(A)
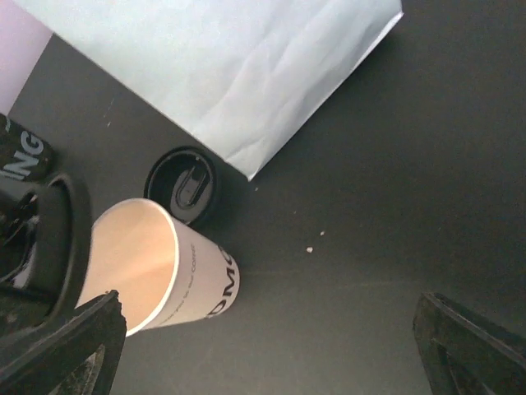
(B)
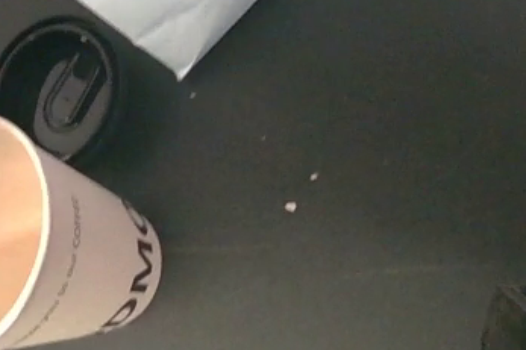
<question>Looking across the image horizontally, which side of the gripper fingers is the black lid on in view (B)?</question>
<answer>left</answer>
